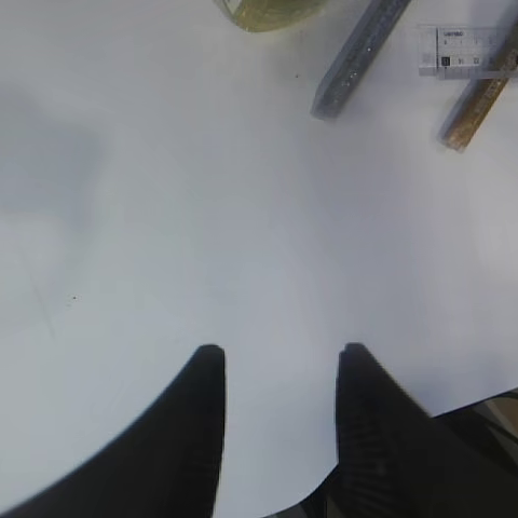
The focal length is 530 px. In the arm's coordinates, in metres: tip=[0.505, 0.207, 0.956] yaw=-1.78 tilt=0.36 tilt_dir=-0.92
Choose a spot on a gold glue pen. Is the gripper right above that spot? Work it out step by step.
Gold glue pen: at (486, 91)
Going straight down, the gripper lands at: (200, 264)
Offset right in the image ≈ 0.178 m
Offset up in the image ≈ 0.104 m
Image right, in the arm's axes = (cos(yaw), sin(yaw)) = (cos(-1.78), sin(-1.78)) = (-0.208, -0.978)
Image up, in the arm's axes = (-sin(yaw), cos(yaw)) = (0.978, -0.208)
Move = offset right × image right + offset up × image up = 0.178 × (-0.208, -0.978) + 0.104 × (0.978, -0.208) = (0.065, -0.196) m
New position = tip + move = (0.505, 0.207) + (0.065, -0.196) = (0.570, 0.011) m
Distance to move = √(0.065² + (-0.196)²) = 0.206 m
Lined up (within 0.02 m)? 0.206 ≥ 0.02, so no
